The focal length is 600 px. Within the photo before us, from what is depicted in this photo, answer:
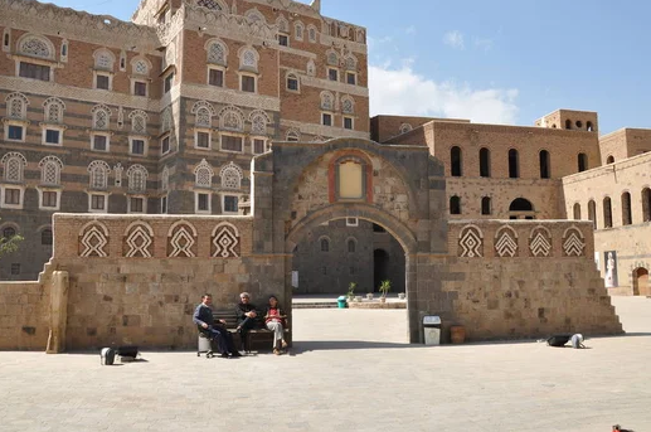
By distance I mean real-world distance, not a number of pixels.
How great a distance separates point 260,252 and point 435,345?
4910mm

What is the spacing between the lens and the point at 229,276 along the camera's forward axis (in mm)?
14282

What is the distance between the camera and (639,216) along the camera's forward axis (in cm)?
3466

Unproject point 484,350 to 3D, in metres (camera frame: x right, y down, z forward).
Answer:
(3.63, 3.08, 13.63)

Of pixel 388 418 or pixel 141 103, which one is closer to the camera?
pixel 388 418

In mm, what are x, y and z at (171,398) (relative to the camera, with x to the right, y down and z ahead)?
(-2167, 2576, 8478)

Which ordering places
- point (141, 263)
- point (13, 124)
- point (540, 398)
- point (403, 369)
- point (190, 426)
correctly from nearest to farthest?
1. point (190, 426)
2. point (540, 398)
3. point (403, 369)
4. point (141, 263)
5. point (13, 124)

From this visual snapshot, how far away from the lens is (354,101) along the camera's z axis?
4558cm

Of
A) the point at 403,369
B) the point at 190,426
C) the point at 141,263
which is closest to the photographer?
the point at 190,426

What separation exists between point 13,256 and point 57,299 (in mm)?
22161

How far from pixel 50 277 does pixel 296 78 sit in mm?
32109

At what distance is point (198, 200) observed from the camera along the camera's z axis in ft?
117

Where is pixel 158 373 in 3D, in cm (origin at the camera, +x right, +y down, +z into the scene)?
(-295, 277, 1059)

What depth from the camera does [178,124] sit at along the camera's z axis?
3510 centimetres

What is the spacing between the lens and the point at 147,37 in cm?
3777

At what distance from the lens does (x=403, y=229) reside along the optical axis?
1542cm

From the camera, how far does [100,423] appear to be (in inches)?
278

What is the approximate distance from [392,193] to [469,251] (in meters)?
2.56

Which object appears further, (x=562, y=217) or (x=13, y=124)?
(x=562, y=217)

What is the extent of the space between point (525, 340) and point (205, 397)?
9.83 metres

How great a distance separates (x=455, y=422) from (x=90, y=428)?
4.24m

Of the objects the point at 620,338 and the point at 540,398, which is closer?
the point at 540,398

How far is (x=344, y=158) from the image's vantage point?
1529 centimetres
